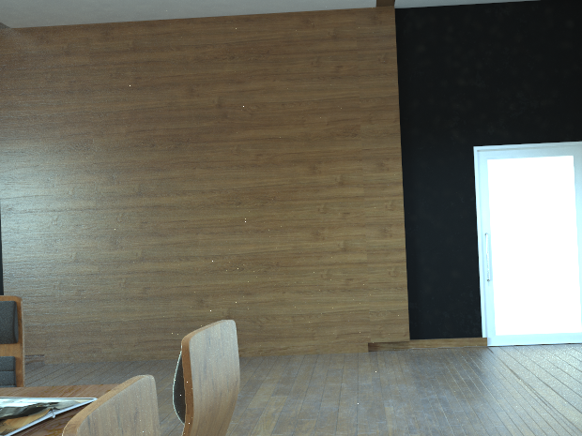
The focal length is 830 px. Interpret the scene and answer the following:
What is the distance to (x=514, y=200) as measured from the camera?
8.93m

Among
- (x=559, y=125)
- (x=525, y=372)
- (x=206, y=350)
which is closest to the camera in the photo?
(x=206, y=350)

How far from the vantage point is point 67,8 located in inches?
338

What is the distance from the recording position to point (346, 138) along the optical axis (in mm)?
8961

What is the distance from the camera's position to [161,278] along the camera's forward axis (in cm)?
911

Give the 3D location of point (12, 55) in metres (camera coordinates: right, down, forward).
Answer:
(-3.07, -1.79, 9.27)

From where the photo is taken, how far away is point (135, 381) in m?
1.33

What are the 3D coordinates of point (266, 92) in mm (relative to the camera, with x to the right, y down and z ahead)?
(-268, -1365, 9035)

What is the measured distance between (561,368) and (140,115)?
16.7 ft

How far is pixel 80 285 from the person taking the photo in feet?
30.1

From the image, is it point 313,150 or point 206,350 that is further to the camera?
point 313,150

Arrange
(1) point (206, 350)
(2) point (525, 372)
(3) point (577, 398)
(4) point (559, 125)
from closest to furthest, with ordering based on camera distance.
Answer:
1. (1) point (206, 350)
2. (3) point (577, 398)
3. (2) point (525, 372)
4. (4) point (559, 125)

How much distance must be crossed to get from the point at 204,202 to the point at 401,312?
2441 millimetres

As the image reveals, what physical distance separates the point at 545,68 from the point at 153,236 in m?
4.62

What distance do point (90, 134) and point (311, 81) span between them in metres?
2.49

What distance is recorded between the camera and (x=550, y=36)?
8896 mm

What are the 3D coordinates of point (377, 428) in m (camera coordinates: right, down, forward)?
(0.58, 1.41, 5.55)

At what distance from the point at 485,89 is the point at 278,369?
12.3 ft

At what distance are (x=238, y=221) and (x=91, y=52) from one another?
2471 mm

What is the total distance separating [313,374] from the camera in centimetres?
771

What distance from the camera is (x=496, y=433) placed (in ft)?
17.2

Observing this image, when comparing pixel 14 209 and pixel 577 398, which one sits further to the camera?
pixel 14 209

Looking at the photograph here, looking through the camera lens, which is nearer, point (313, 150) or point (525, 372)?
point (525, 372)
